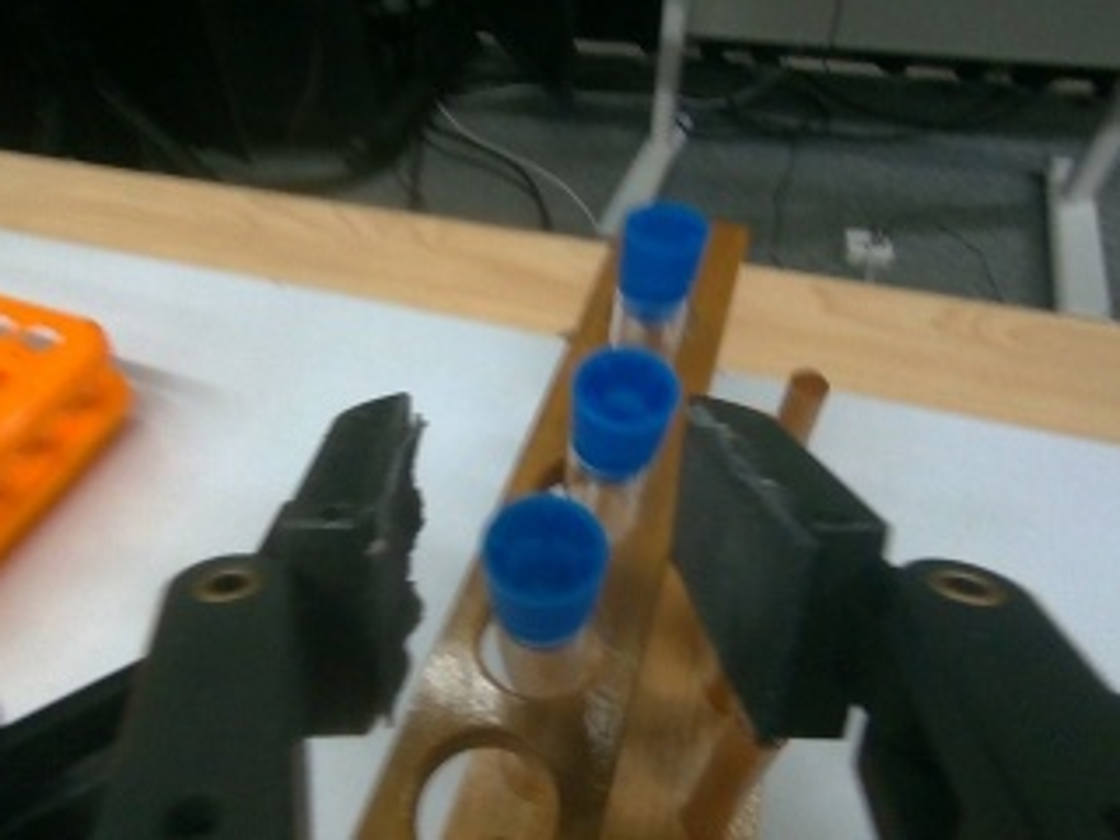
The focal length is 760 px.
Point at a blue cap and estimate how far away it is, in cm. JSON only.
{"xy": [547, 537], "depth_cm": 10.0}
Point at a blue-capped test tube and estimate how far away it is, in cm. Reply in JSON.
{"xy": [666, 229], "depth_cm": 14.4}
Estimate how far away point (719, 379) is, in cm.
29.4
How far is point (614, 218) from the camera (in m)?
1.461
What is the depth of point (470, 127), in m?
1.811
